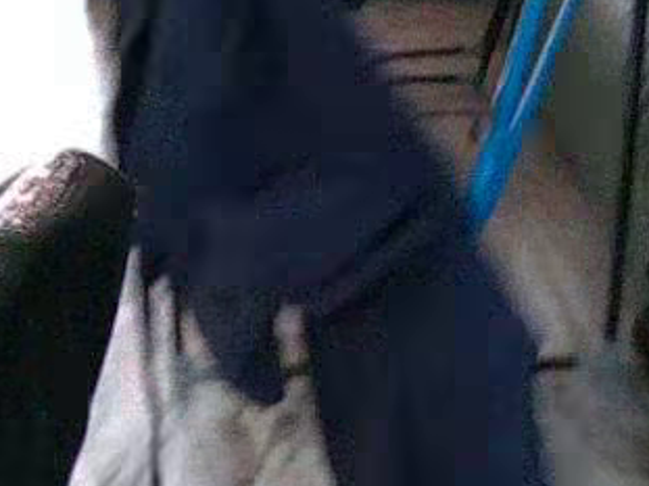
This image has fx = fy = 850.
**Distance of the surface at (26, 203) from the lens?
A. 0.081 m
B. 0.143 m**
A.

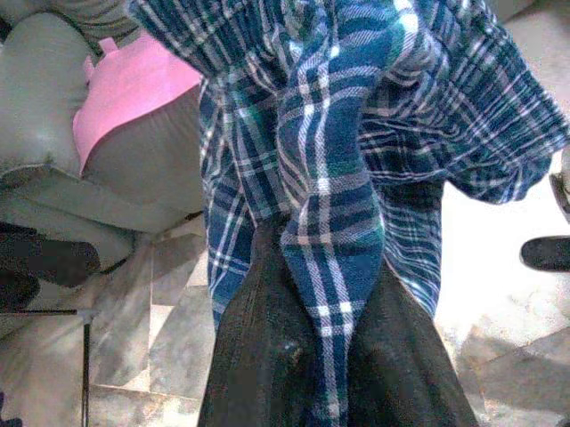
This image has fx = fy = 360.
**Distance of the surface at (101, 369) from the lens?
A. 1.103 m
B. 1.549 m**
A.

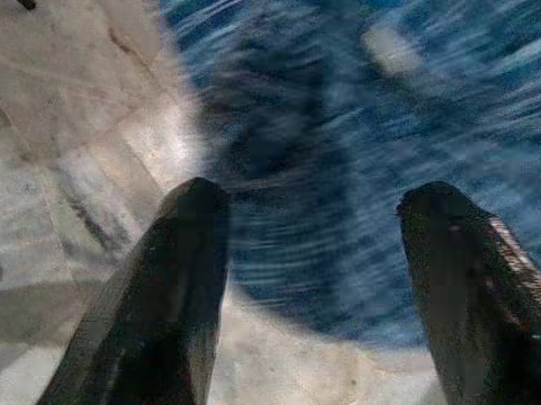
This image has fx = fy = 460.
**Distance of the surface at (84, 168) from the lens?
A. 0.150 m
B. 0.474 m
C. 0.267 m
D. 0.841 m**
D.

